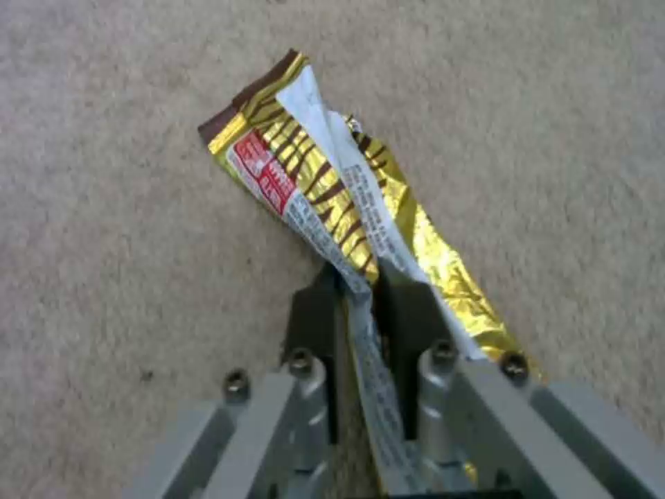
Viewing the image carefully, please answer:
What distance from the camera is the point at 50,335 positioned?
11.2cm

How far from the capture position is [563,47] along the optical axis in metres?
0.172

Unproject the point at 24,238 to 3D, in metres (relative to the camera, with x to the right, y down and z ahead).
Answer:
(-0.109, -0.002, 0.121)

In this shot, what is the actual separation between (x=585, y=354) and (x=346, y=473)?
0.311 feet

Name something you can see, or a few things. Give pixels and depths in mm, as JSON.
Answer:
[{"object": "wrapper", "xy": [304, 167], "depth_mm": 133}]

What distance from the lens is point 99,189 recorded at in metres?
0.128

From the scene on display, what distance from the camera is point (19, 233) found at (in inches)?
4.76

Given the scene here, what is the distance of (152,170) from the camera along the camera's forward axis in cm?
13.2

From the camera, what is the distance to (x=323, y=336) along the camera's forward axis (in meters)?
0.100

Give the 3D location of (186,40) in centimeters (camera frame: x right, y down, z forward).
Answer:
(-6.5, -6.9, 15.2)

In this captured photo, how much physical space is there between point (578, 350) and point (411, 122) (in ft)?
0.306

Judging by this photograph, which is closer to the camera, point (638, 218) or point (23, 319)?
point (23, 319)

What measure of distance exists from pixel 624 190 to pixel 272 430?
16.9cm

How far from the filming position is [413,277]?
0.123 meters

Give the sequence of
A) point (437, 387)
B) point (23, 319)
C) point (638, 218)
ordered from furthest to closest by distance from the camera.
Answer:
point (638, 218) → point (23, 319) → point (437, 387)

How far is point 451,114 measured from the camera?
15.3 cm

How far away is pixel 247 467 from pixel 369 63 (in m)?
0.137
